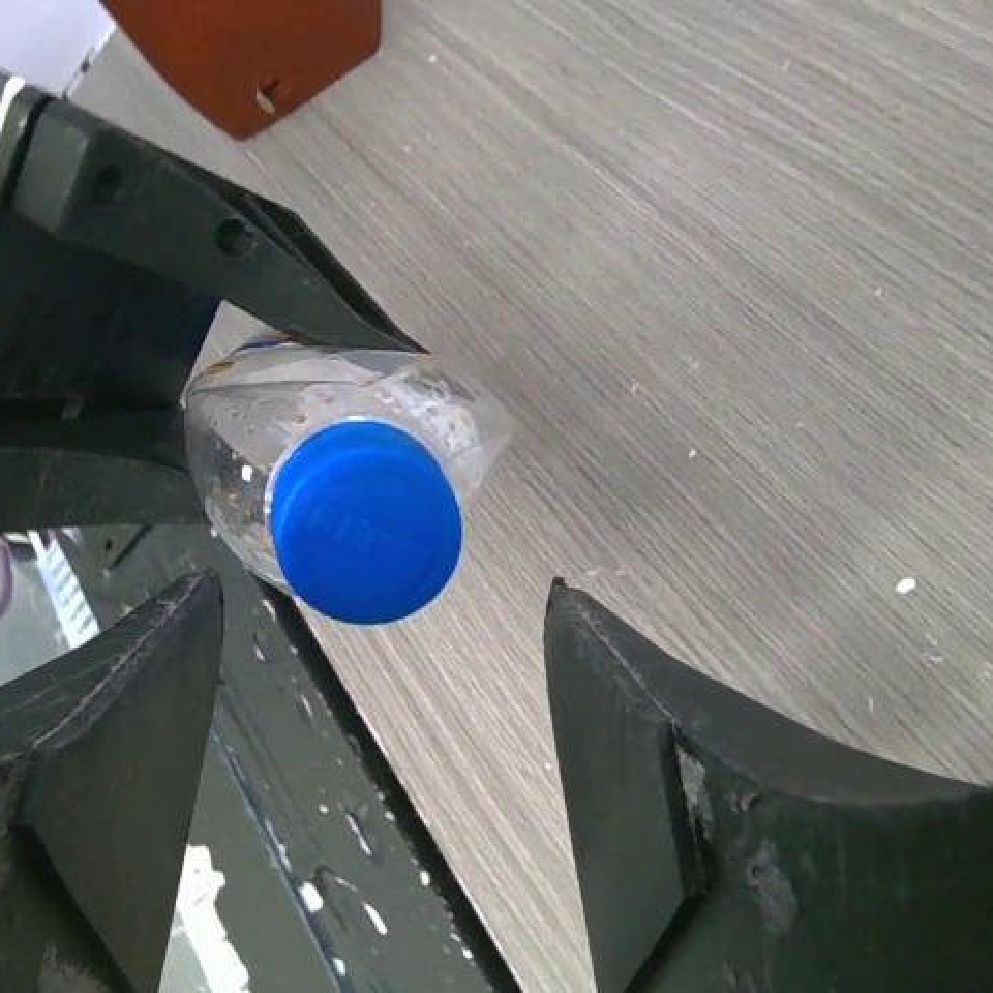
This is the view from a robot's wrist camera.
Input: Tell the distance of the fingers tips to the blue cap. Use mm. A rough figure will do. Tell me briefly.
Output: Distance is 20 mm.
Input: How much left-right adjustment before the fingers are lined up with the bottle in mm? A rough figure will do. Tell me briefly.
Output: 5 mm to the left or so.
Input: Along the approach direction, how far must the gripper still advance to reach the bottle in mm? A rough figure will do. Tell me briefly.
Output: 13 mm.
